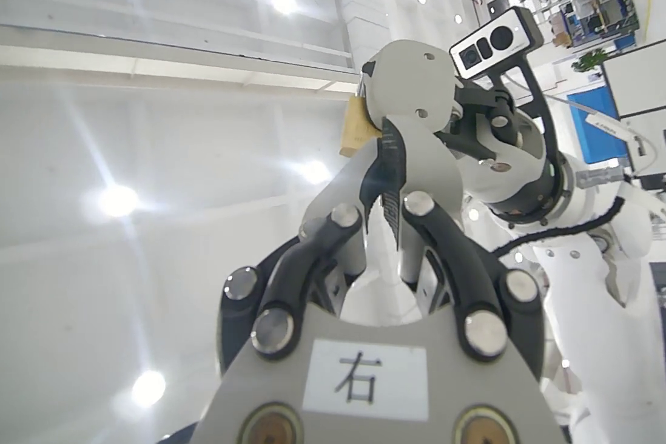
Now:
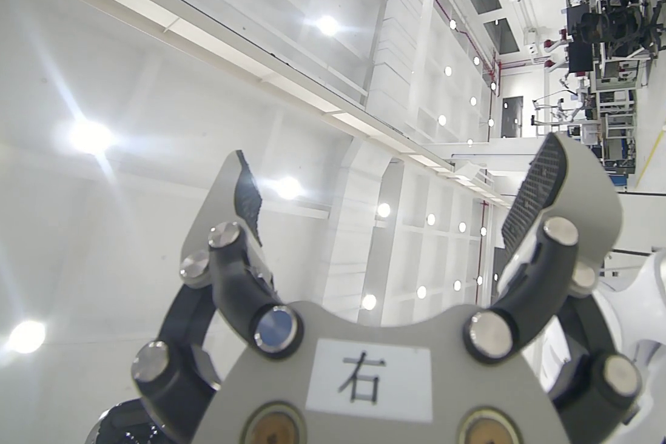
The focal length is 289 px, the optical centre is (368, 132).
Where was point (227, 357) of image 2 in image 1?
hidden
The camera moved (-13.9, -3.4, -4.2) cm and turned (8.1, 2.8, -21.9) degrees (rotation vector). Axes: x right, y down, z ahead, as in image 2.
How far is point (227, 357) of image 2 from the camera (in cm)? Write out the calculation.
Same point in image 1: hidden, so can't triangulate
Depth ≈ 309.7 cm
